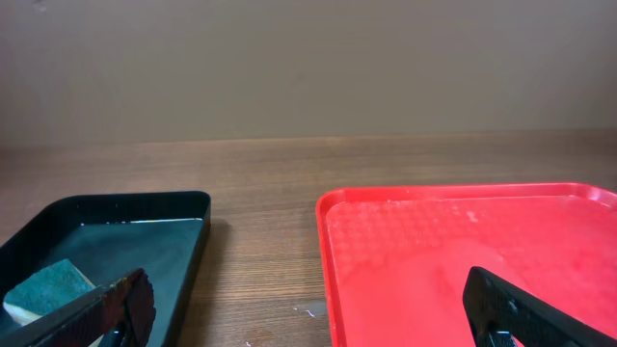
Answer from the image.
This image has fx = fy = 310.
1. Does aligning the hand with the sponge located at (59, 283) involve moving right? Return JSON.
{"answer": false}
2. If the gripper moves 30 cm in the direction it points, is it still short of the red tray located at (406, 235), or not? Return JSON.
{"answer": false}
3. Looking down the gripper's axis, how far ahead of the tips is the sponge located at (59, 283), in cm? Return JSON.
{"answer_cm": 12.7}
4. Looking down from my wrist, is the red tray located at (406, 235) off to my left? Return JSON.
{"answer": false}
